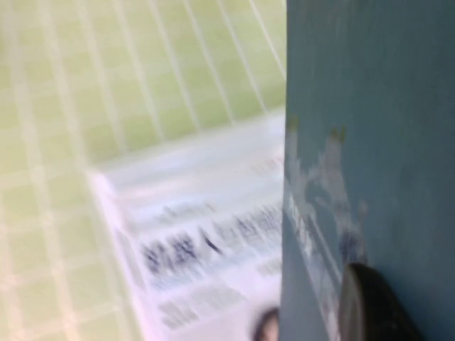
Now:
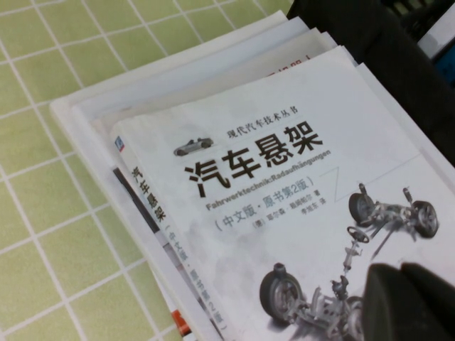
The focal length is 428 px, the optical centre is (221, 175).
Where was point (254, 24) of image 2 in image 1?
[270, 121]
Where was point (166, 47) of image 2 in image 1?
[196, 126]
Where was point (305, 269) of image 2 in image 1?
out of view
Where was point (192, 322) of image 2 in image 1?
out of view
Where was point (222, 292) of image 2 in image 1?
out of view
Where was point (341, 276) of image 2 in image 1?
out of view
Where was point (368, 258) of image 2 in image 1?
out of view
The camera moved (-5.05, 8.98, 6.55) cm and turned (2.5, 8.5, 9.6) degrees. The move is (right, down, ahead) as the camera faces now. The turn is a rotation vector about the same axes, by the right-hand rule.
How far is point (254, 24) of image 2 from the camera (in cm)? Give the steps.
Same point in image 1: (270, 121)
Lens distortion: small
Corrected for the turn = (270, 121) rotated by (-2.5, -8.5, -9.6) degrees = (198, 138)
Disparity in y = 138 - 24 = 114 px
Pixels from centre = 138 - 175 = -37 px
Depth = (focal length * move down - pixels from centre * move ahead) / disparity = (428 * 8.98 - (-37) * 6.55) / 114 = (3843.44 - (-242.35)) / 114 = 4085.79 / 114 = 35.8 cm
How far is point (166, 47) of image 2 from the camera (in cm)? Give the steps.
Same point in image 1: (196, 126)
Lens distortion: small
Corrected for the turn = (196, 126) rotated by (-2.5, -8.5, -9.6) degrees = (125, 154)
Disparity in y = 154 - 47 = 107 px
Pixels from centre = 154 - 175 = -21 px
Depth = (focal length * move down - pixels from centre * move ahead) / disparity = (428 * 8.98 - (-21) * 6.55) / 107 = (3843.44 - (-137.55)) / 107 = 3980.99 / 107 = 37.2 cm
